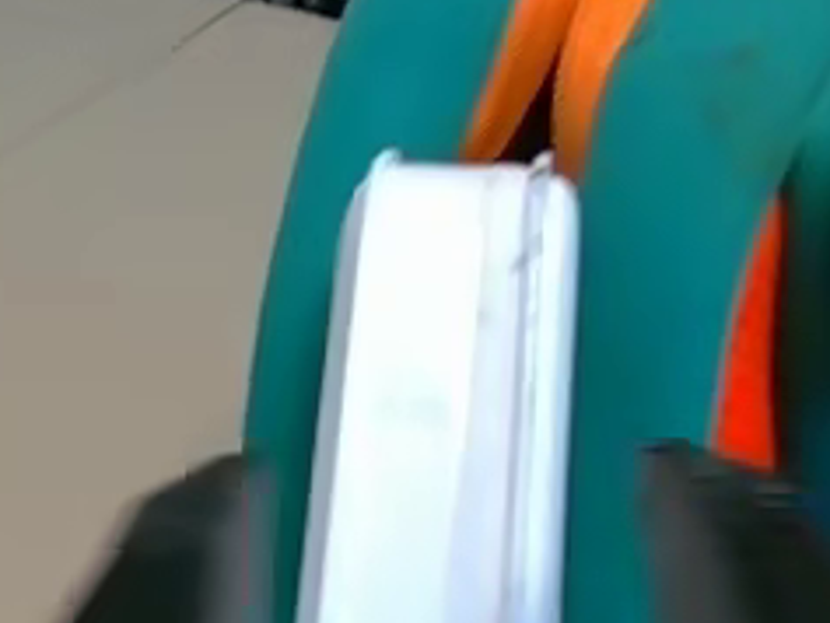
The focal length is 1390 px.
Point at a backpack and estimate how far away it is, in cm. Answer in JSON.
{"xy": [775, 295], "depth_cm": 19.8}
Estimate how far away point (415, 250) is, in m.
0.170
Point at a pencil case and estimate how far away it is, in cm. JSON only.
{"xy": [436, 512], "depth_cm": 14.8}
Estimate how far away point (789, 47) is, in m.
0.184
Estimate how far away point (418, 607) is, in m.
0.148
